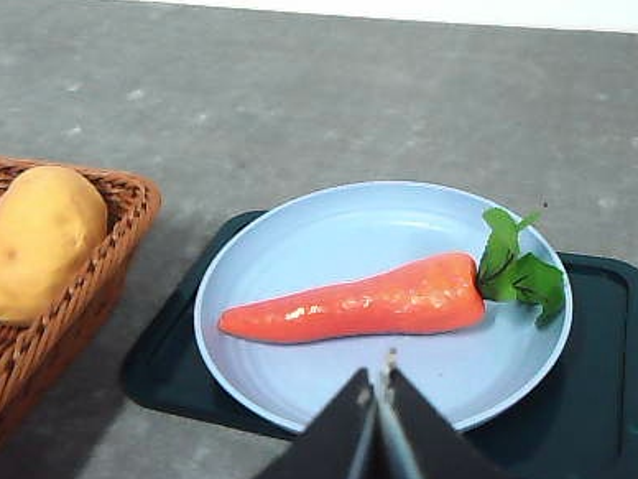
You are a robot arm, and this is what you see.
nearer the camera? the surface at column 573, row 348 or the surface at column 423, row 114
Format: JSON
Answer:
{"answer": "surface at column 573, row 348"}
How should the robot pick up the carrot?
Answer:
Grip gently around its middle
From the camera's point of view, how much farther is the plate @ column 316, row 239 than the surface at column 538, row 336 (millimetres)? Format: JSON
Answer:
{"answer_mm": 78}
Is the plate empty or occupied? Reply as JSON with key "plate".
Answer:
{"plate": "occupied"}
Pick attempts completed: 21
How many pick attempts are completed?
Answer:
21 pick attempts
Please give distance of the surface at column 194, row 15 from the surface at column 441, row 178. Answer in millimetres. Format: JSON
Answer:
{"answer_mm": 411}
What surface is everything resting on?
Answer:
A mottled grey surface
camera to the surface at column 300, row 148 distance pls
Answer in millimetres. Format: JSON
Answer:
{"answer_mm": 576}
